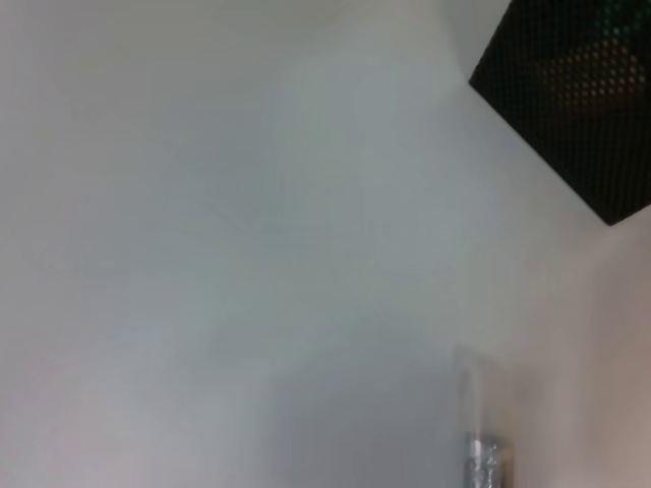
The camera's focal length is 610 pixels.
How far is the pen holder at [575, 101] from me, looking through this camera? 18.4 cm
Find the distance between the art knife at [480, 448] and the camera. 19.1 cm
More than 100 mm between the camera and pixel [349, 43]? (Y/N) Y
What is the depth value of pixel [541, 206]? 21.2 cm
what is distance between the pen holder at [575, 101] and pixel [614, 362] 8.4 cm
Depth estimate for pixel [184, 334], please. 19.5 cm
